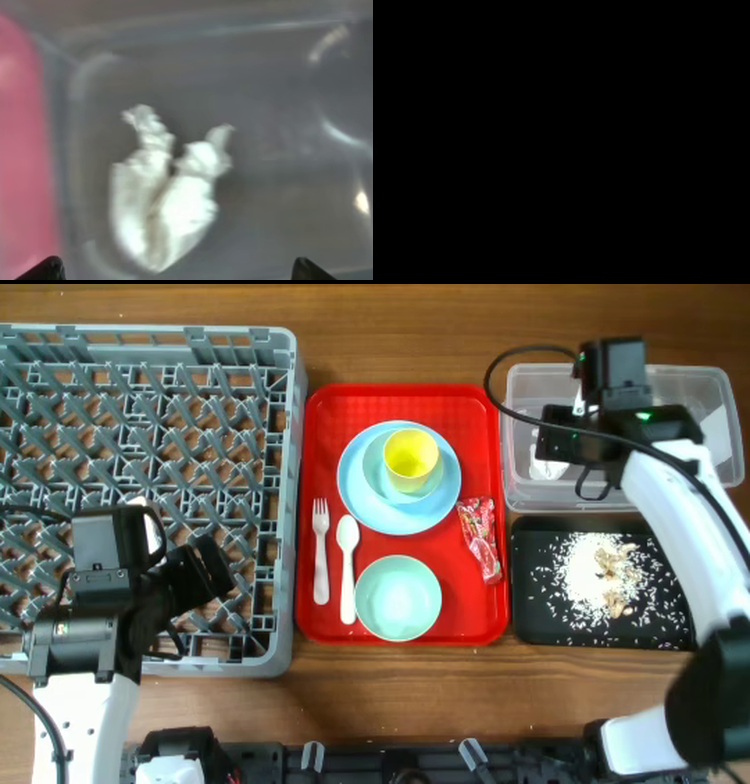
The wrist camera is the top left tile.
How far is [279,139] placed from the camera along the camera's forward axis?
0.757ft

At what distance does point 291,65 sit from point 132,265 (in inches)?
6.58

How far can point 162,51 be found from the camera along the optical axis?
23.0cm

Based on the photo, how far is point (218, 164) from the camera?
0.722ft

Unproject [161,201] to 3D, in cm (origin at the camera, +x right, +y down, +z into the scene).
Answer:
(-1.6, 3.7, 21.0)

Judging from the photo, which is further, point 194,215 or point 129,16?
point 129,16

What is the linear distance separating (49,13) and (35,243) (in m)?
0.153

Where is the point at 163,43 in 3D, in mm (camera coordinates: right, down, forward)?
(-15, -64, 230)

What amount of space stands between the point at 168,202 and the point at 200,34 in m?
0.112

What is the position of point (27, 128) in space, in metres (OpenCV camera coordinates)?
(-0.104, -0.007, 0.224)

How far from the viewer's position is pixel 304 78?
0.234 metres

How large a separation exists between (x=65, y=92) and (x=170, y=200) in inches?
3.81

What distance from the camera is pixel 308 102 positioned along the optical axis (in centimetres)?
23.3

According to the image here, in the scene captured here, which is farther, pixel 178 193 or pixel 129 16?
pixel 129 16

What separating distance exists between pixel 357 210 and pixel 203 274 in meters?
0.110

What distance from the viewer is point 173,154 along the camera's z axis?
0.223m

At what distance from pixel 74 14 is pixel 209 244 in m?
0.176

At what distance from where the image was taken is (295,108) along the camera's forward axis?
23.3 centimetres

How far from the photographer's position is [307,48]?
0.773 ft

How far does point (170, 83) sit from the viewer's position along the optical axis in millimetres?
229
